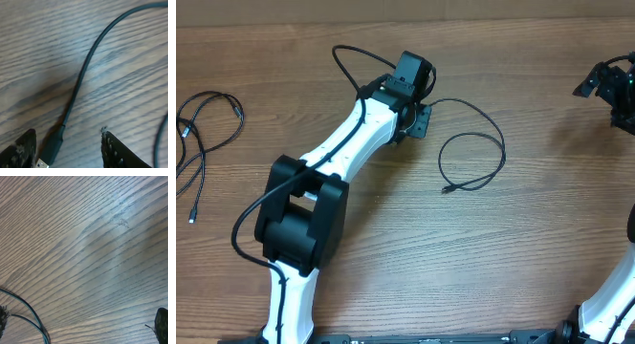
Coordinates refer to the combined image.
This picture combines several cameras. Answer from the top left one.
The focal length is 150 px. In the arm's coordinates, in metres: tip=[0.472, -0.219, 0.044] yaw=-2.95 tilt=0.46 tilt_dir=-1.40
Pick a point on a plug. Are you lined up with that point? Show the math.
Plug: at (52, 147)
Where the gripper would land: (70, 119)
Offset right in the image ≈ -0.015 m
Offset up in the image ≈ -0.024 m
Image right, in the arm's axes = (cos(yaw), sin(yaw)) = (cos(-2.95), sin(-2.95)) = (-0.982, -0.190)
Image up, in the arm's axes = (-sin(yaw), cos(yaw)) = (0.190, -0.982)
Move = offset right × image right + offset up × image up = -0.015 × (-0.982, -0.190) + (-0.024) × (0.190, -0.982) = (0.010, 0.026) m
New position = tip + move = (0.472, -0.219) + (0.010, 0.026) = (0.482, -0.193) m
Length of the move = √(0.010² + 0.026²) = 0.028 m
Lined up (within 0.02 m)? 0.028 ≥ 0.02, so no
